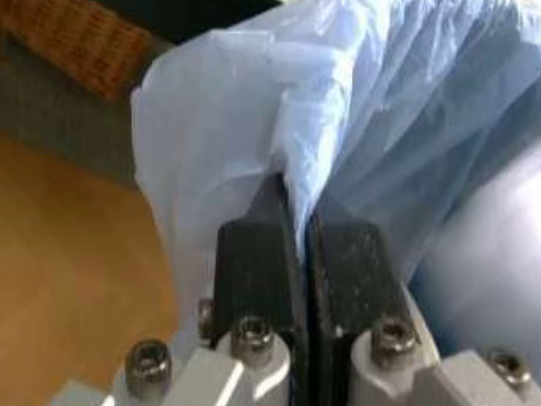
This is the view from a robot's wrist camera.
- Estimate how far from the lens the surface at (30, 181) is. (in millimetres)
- About 976 mm
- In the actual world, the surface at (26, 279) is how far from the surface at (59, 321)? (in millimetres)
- About 80 mm
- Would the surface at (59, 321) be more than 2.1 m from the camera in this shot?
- No
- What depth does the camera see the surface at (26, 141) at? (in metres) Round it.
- About 1.01 m
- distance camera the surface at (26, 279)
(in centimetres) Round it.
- About 88 cm
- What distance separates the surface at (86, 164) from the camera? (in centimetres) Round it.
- About 106 cm
